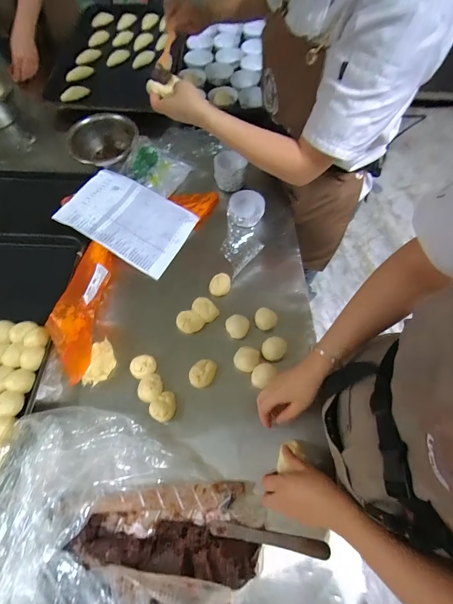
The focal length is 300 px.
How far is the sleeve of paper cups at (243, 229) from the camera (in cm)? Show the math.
Edges: (247, 189), (233, 279)
Real size ≈ 22.7 cm
Size in pixels = √((247 − 233)² + (279 − 189)²) = 91 px
Depth = focal length × real size ÷ size in pixels = 300 × 22.7 ÷ 91 = 74.8 cm
